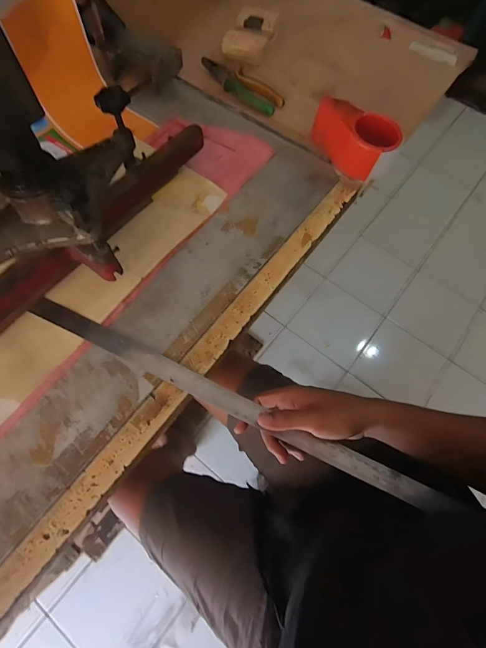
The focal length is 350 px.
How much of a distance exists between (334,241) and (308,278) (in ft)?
0.665

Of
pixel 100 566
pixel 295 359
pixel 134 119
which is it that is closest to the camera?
pixel 134 119

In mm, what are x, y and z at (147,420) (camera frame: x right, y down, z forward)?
(-112, 113, 407)

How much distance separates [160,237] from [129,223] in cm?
5.4

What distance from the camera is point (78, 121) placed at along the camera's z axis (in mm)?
605

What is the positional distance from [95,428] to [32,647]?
3.690 ft

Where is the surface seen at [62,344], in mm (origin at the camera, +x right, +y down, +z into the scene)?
(-225, 25, 435)

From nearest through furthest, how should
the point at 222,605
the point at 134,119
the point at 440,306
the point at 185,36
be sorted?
the point at 222,605, the point at 134,119, the point at 185,36, the point at 440,306

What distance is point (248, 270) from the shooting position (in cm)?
49.0

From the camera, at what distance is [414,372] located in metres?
1.397

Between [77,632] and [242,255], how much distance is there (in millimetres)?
1251

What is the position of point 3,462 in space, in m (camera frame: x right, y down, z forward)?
(-0.260, 0.150, 0.378)

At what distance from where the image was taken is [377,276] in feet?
5.105

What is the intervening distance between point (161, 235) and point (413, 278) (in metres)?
1.306

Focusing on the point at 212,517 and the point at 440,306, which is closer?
the point at 212,517

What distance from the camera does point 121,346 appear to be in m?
0.436

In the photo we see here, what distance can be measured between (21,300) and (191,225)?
0.242 m

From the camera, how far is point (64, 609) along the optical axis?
1060 millimetres

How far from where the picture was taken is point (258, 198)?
534 millimetres

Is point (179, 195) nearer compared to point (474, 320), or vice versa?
point (179, 195)

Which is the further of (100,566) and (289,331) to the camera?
(289,331)

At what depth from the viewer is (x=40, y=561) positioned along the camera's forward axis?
1.149 feet

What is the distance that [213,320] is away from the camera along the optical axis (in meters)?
0.460
